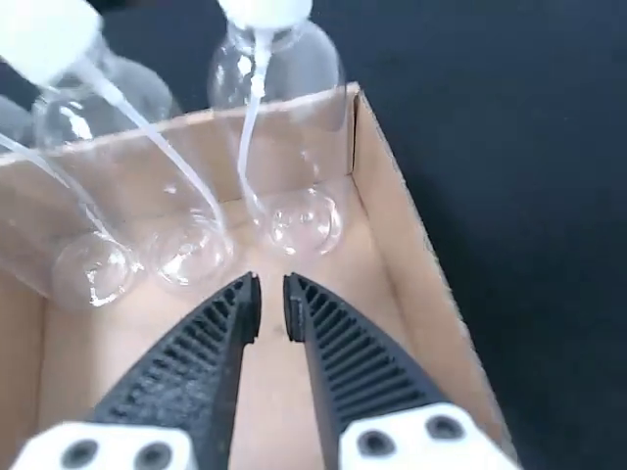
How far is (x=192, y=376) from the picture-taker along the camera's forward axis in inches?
3.62

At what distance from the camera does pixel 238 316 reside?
0.113m

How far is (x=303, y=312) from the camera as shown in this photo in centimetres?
11.5

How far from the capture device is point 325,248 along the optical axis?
0.209m

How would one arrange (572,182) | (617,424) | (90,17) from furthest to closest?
1. (572,182)
2. (617,424)
3. (90,17)

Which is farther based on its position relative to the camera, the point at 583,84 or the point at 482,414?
the point at 583,84

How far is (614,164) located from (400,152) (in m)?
0.102

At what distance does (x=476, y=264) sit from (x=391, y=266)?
0.125ft

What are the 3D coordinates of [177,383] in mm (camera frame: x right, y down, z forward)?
(-26, 30, 90)

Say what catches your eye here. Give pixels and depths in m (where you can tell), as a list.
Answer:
- bottles [295, 210]
- box floor [246, 393]: 0.179 m

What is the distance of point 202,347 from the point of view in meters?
0.100

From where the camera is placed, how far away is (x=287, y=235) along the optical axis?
0.209m

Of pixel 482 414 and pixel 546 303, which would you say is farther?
pixel 546 303

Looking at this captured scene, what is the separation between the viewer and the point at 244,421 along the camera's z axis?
174 mm

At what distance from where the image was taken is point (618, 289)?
0.186 metres

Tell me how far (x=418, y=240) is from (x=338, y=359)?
0.235 feet

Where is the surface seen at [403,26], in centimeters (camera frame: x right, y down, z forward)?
(6.1, -13.0, 28.5)

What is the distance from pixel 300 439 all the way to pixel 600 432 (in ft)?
0.360
